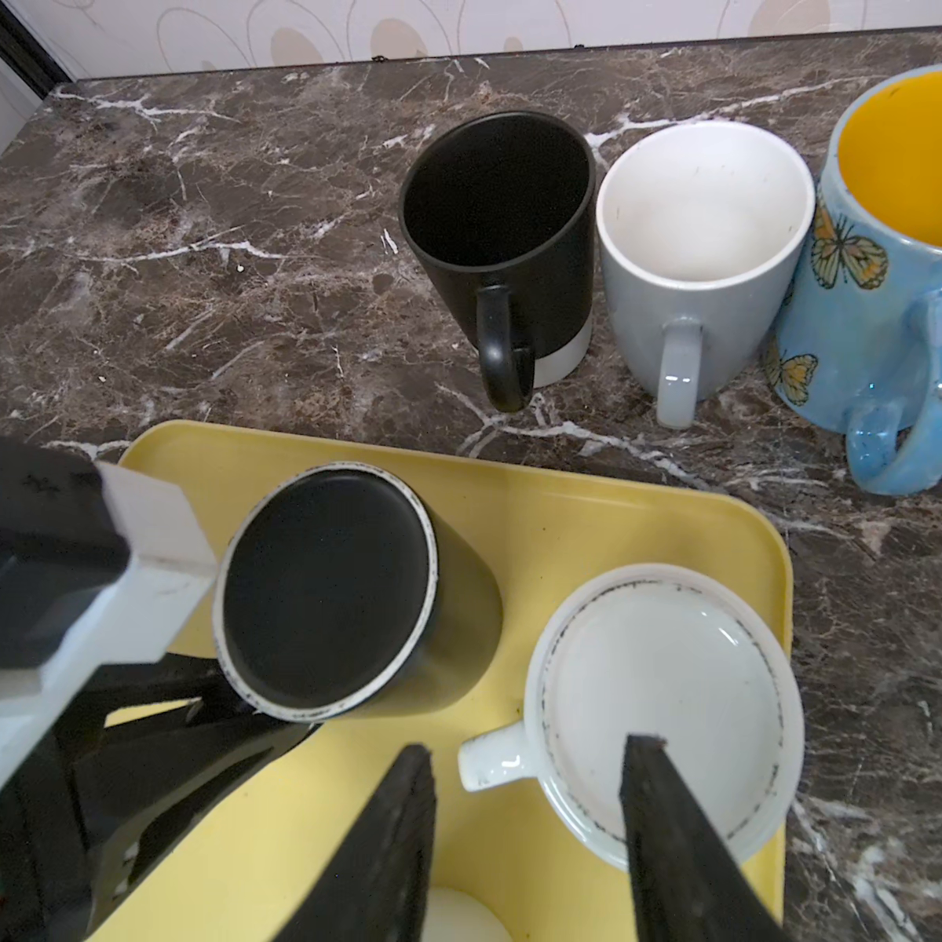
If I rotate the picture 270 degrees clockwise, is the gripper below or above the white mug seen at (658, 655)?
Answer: Below
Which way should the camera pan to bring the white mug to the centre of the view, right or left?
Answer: Right
